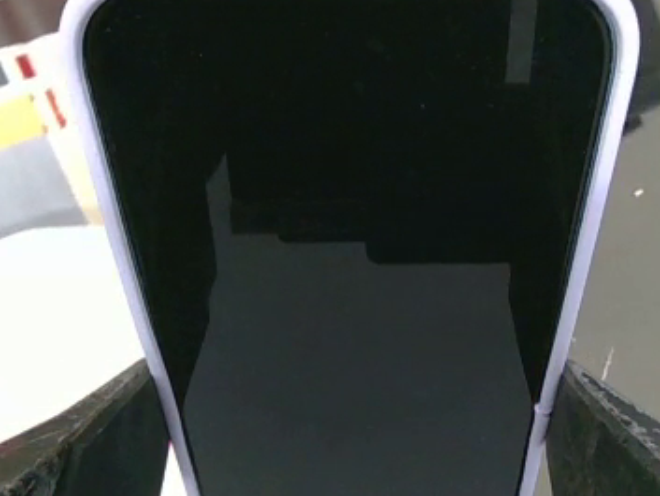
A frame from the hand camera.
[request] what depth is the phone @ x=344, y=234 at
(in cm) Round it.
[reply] 11 centimetres
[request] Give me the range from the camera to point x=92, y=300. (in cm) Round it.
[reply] 38 centimetres
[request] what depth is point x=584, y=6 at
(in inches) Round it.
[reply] 3 inches
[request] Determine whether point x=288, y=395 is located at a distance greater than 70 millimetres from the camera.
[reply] yes
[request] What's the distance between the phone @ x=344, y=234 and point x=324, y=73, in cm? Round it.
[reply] 3 centimetres
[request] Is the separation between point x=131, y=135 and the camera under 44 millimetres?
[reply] no
